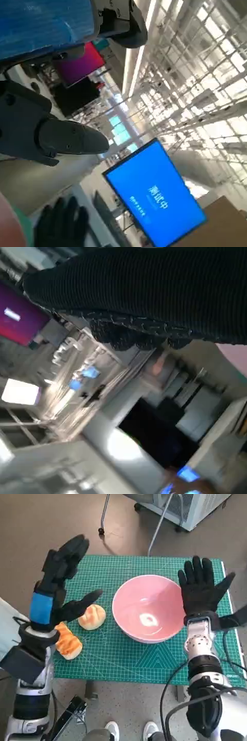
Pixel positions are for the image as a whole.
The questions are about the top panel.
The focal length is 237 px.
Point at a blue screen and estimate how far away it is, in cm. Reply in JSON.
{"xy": [154, 199], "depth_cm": 115.4}
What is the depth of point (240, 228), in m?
3.128
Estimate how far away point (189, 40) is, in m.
4.102
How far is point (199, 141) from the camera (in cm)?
546.6
